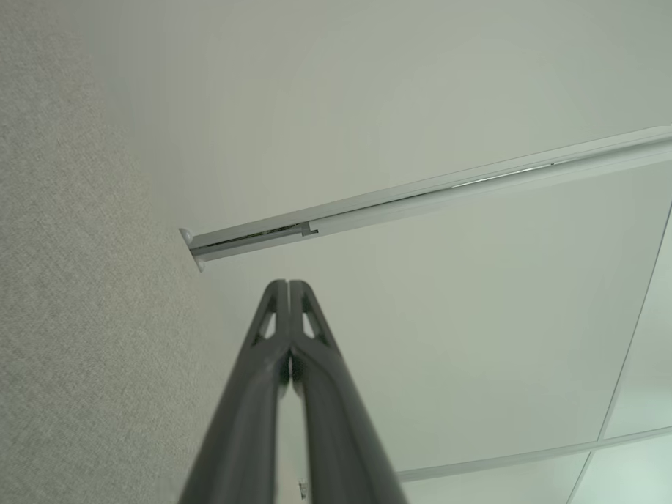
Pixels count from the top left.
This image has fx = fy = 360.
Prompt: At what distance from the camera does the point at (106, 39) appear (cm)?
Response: Looks like 54.9 cm.

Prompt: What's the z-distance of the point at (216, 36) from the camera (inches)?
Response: Approximately 22.5 in.

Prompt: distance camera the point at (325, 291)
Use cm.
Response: That's 84.6 cm.

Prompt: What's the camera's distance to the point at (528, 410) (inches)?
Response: 44.7 in, roughly.

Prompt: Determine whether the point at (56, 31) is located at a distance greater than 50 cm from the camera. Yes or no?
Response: No

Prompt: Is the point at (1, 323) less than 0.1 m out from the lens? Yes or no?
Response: No

